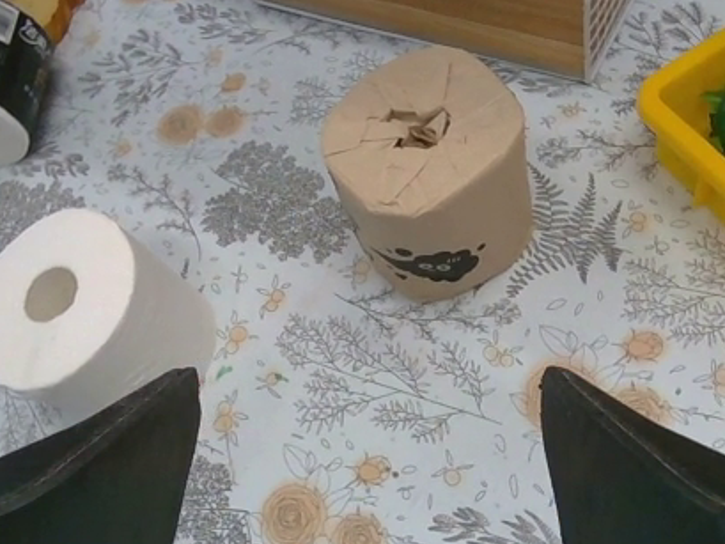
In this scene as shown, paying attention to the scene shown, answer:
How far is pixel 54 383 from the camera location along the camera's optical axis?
1.219 ft

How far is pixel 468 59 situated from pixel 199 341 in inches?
9.44

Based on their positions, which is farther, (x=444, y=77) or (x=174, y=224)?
(x=174, y=224)

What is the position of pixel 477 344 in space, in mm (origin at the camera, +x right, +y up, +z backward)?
(70, -44, -421)

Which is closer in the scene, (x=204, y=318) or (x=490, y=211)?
(x=490, y=211)

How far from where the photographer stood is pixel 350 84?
0.537 metres

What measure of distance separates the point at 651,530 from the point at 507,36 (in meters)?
0.463

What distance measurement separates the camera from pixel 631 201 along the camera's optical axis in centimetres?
43.4

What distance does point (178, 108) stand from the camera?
576 mm

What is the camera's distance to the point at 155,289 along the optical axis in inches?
15.98

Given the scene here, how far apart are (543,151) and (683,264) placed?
11.8 centimetres

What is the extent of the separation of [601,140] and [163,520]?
16.05 inches

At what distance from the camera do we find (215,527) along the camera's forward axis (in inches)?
16.41

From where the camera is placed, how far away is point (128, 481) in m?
0.106

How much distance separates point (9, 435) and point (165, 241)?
173mm

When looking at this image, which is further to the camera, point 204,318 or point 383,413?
point 204,318

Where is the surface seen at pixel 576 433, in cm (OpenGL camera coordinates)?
(3.8, -2.8, -12.1)

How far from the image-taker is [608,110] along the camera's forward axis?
466 mm

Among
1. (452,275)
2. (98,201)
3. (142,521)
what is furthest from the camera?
(98,201)

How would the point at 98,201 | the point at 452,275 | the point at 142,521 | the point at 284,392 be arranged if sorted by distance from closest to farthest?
1. the point at 142,521
2. the point at 452,275
3. the point at 284,392
4. the point at 98,201

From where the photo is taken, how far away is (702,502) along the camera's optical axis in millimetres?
76

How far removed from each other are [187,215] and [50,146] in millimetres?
167

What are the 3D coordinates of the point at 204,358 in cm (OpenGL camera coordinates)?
(-10.4, -5.7, -46.0)
